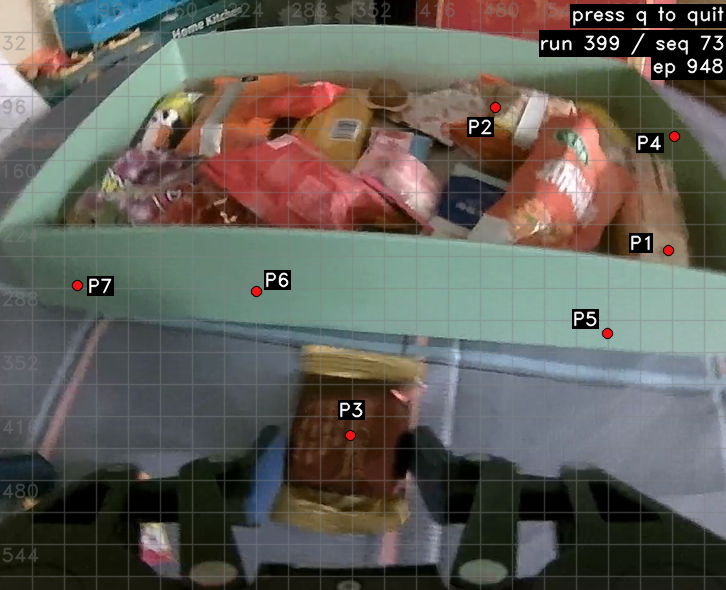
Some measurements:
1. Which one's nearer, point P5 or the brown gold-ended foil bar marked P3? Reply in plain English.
It's the brown gold-ended foil bar marked P3.
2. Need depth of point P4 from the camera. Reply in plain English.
Estimated at 24.6 cm.
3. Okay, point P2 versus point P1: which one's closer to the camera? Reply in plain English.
Looks like point P1.
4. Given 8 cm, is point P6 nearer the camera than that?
no
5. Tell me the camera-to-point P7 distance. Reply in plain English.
About 19.2 cm.
